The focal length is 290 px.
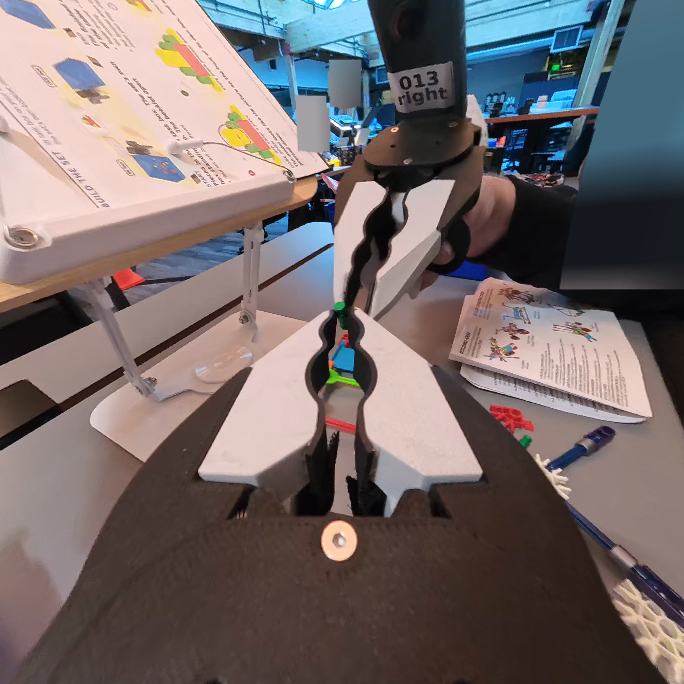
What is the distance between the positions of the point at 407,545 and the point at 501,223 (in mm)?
281

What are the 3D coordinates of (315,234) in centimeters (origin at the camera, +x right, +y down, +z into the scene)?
(-6.7, -27.5, 73.2)

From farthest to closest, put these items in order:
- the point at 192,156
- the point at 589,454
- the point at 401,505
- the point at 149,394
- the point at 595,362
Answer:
the point at 149,394 → the point at 595,362 → the point at 192,156 → the point at 589,454 → the point at 401,505

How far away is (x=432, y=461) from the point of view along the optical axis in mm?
66

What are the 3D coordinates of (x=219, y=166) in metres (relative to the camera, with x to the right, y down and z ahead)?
(-0.103, -0.148, 0.243)

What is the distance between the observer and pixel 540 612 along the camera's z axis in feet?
0.136

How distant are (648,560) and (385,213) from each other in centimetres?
25.0

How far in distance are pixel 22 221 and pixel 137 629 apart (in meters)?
0.206

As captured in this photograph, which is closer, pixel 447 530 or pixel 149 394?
pixel 447 530

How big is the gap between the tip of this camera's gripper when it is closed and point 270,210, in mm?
163

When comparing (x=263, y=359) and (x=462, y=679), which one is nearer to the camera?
(x=462, y=679)

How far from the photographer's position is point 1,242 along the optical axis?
0.128m

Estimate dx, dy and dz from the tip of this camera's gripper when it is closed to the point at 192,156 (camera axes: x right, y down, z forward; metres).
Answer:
(-0.120, -0.134, 0.079)

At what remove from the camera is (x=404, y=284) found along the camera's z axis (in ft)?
0.522

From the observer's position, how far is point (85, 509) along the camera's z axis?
20.8 centimetres

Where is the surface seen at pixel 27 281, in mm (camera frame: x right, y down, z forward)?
(-156, -30, 143)

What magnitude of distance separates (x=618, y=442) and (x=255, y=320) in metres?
0.390

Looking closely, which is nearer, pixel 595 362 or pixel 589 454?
pixel 589 454

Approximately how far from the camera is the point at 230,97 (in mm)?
281

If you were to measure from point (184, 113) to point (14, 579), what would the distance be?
0.351 m

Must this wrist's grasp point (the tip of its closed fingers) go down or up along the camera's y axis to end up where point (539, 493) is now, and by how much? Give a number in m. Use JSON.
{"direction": "down", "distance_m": 0.047}

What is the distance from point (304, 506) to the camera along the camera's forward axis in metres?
0.194

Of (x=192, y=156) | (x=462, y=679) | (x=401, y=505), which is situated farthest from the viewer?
(x=192, y=156)

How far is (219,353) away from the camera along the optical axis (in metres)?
0.331

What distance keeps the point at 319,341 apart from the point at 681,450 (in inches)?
11.15

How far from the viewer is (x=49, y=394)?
0.314m

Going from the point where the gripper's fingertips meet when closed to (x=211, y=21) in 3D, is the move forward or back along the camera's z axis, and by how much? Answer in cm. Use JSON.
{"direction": "forward", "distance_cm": 15.4}
